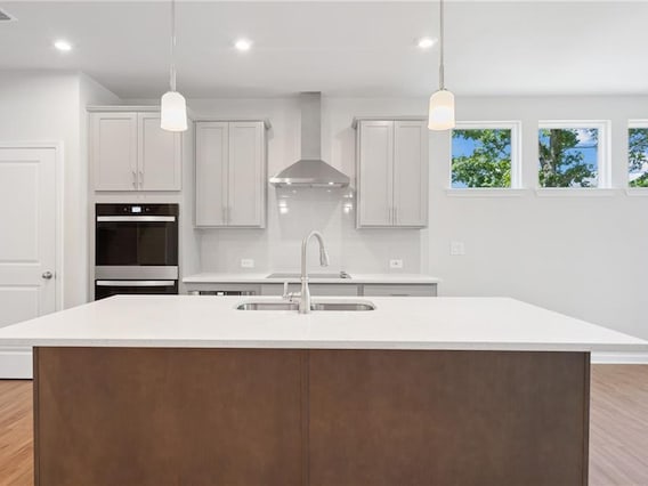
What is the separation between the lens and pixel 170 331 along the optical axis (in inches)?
63.2

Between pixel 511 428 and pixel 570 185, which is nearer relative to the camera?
pixel 511 428

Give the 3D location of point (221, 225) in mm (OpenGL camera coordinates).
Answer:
(-963, 167, -4136)

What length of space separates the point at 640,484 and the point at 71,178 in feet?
14.4

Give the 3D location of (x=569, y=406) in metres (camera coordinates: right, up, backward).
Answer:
(0.90, -0.60, -1.65)

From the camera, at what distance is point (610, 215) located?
4.55 meters

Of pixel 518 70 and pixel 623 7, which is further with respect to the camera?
pixel 518 70

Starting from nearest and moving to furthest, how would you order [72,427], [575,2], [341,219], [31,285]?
[72,427], [575,2], [31,285], [341,219]

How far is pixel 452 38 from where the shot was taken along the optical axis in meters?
3.16

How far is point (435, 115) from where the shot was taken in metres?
2.11

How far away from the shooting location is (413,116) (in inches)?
163

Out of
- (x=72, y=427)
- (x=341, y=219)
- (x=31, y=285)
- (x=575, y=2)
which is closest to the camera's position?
(x=72, y=427)

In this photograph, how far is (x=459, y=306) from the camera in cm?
227

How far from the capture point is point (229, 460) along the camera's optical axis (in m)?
1.63

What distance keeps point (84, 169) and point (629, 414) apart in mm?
4650

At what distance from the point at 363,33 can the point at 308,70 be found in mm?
764

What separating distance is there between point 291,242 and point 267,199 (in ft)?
1.64

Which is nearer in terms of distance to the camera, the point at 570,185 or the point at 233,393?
the point at 233,393

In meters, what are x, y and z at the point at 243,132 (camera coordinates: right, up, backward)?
(-0.76, 1.03, -4.12)

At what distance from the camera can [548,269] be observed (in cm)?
454

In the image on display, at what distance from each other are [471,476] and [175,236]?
2.96 m

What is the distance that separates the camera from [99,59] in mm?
3486

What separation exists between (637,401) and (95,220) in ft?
15.1
